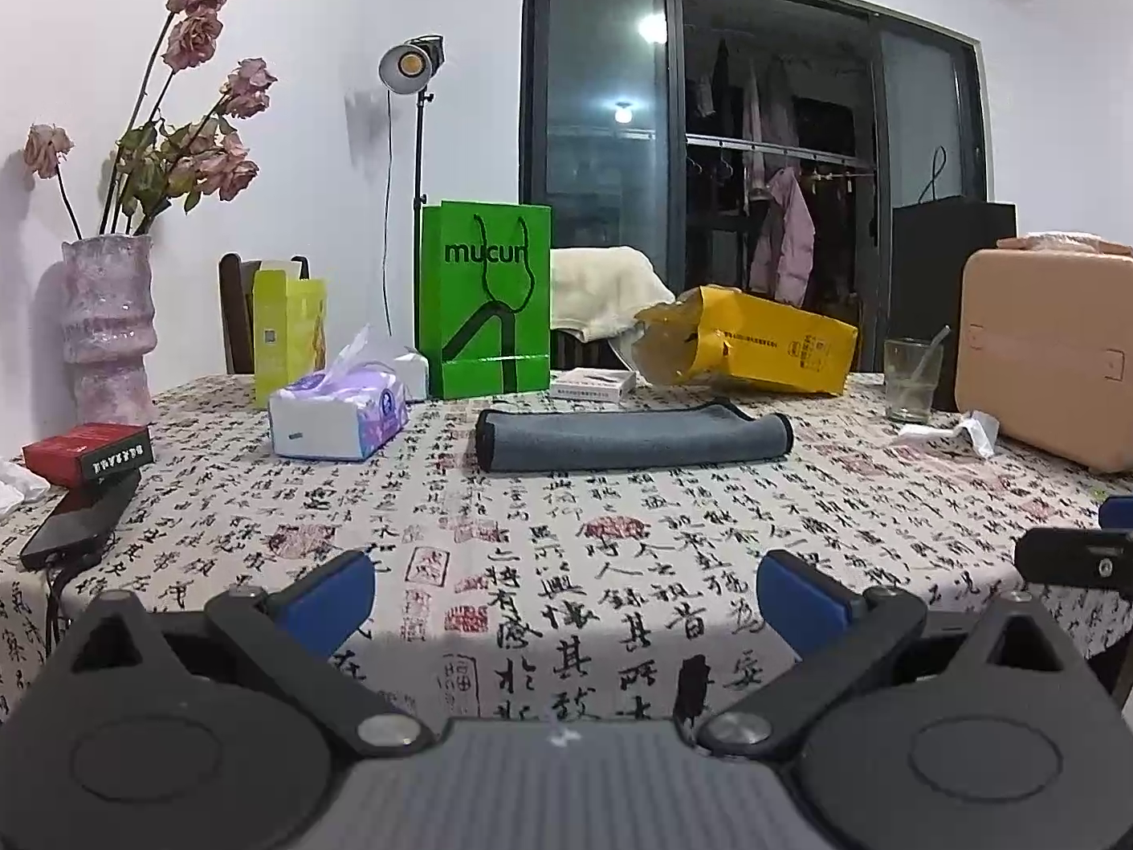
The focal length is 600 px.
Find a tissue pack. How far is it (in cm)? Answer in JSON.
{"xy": [337, 414], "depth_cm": 51.7}
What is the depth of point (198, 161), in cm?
57.0
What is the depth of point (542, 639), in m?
0.278
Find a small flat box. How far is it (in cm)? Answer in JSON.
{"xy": [593, 382], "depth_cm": 82.9}
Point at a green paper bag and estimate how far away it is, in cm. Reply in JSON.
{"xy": [485, 297], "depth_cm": 81.6}
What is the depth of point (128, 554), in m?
0.314
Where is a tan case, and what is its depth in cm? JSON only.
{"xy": [1067, 353], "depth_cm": 48.5}
